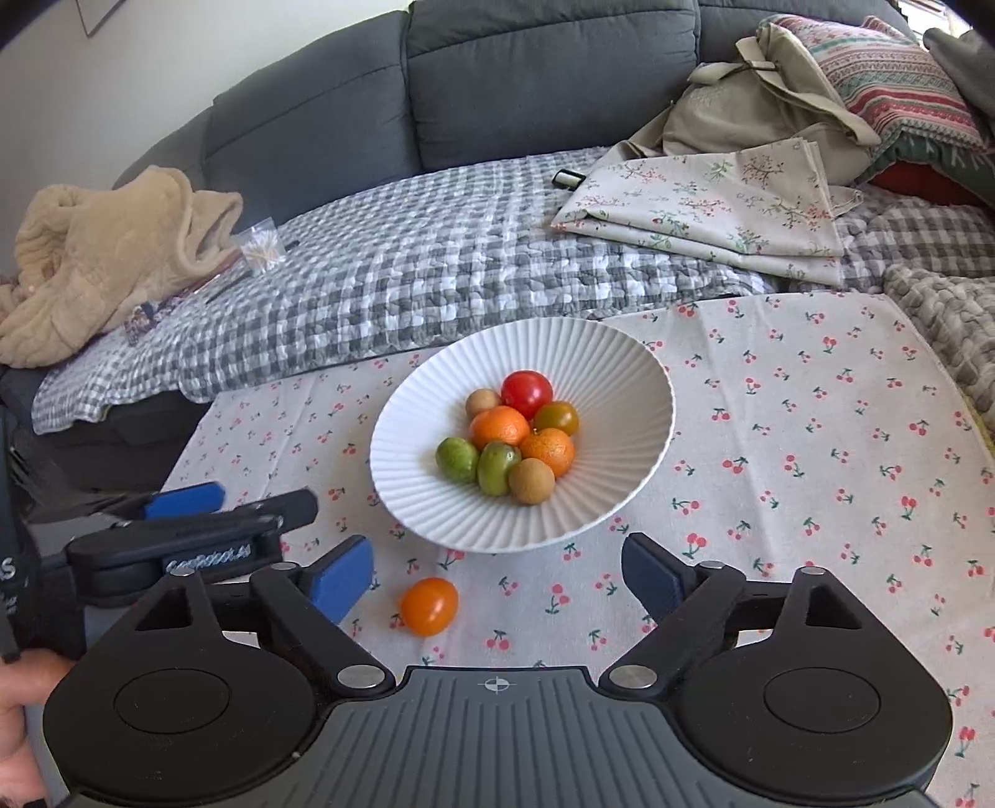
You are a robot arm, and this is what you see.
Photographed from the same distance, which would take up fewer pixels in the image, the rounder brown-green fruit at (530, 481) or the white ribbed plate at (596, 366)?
The rounder brown-green fruit
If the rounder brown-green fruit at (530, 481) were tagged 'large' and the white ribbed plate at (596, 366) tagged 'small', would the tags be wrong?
Yes
